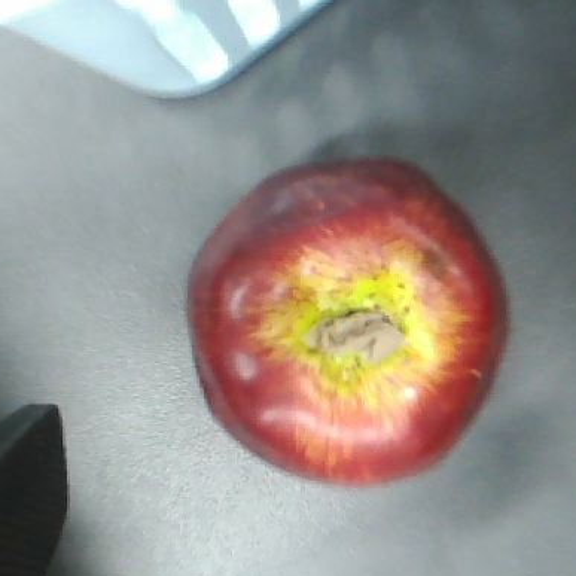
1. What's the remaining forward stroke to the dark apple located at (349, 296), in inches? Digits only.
0.7
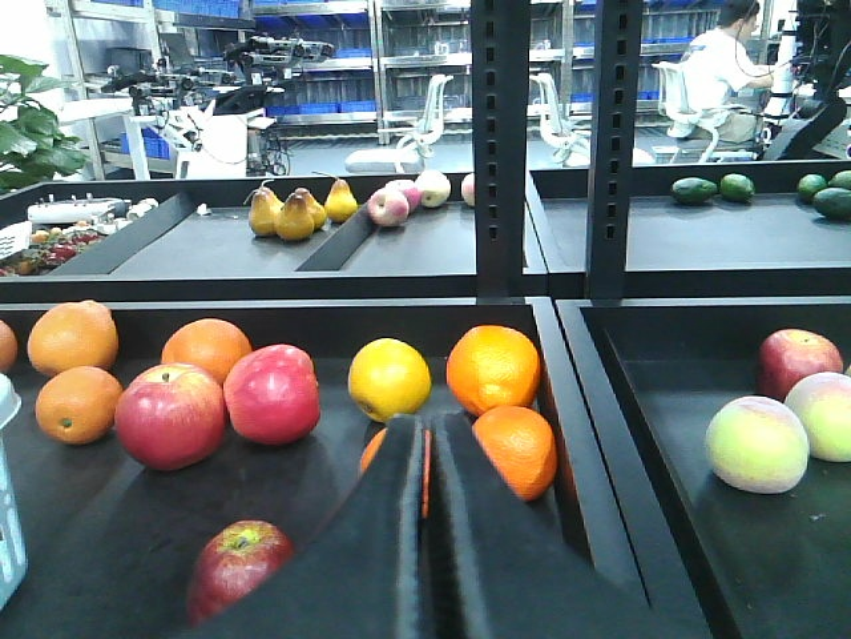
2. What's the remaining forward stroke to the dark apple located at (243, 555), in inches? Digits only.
8.4
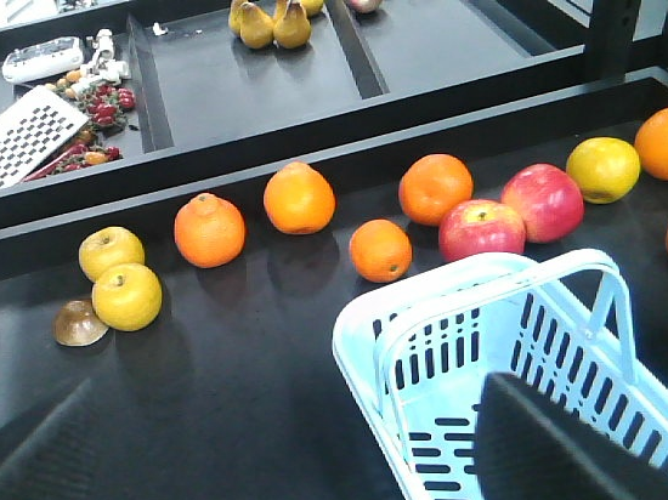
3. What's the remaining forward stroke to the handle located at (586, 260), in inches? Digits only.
10.2
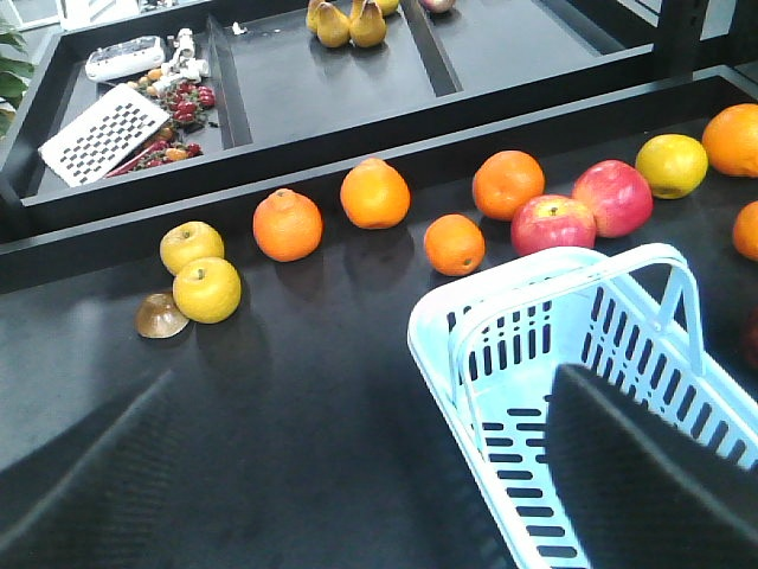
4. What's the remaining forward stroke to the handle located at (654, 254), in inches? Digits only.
10.1
